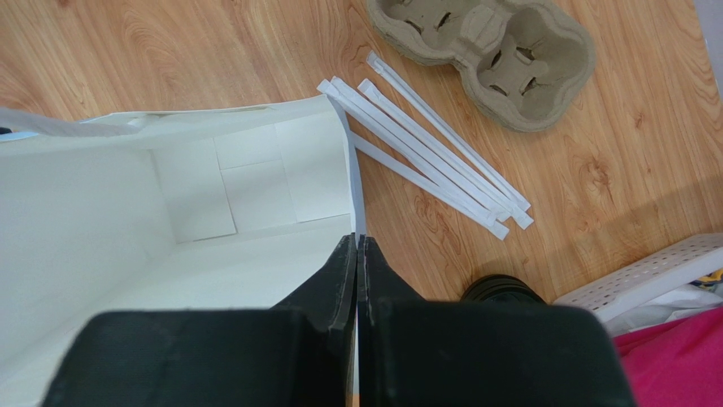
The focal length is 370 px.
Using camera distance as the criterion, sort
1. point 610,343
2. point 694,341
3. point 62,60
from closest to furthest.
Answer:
point 610,343, point 694,341, point 62,60

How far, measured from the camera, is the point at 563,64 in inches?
13.63

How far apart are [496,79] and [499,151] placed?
0.077m

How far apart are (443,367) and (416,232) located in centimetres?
38.2

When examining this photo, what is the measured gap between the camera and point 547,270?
41.8 centimetres

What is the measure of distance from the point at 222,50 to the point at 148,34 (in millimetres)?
76

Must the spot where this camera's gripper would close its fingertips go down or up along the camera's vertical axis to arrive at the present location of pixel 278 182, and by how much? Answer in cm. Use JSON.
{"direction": "up", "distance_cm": 3.7}

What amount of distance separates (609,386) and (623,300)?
1.194ft

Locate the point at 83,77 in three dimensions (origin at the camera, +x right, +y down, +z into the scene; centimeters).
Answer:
(-28.3, -12.9, 37.3)

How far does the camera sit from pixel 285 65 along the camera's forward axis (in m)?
0.377

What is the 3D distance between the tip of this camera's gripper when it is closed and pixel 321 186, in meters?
0.229

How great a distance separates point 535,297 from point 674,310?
14.6 cm

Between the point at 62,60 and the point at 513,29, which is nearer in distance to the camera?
the point at 513,29

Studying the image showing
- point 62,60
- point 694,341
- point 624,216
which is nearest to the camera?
point 694,341

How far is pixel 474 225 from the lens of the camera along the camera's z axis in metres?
0.408

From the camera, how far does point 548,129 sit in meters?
0.394

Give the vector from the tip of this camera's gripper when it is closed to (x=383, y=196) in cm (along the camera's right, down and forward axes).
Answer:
(3.0, -2.3, 25.1)

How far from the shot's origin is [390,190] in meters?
0.400

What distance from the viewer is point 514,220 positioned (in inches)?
16.07

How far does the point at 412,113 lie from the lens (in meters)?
0.388

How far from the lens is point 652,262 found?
386 millimetres

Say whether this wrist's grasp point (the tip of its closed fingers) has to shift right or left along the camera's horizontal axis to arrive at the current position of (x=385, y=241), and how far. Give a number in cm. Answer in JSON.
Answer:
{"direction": "right", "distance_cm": 3.3}

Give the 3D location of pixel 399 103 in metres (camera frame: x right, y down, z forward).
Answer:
(0.045, -0.104, 0.386)

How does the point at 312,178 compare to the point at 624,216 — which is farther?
the point at 624,216

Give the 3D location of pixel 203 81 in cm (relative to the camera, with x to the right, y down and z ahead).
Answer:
(-16.0, -12.5, 37.7)

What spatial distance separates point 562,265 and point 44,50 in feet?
1.981

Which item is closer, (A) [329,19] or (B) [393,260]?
(A) [329,19]
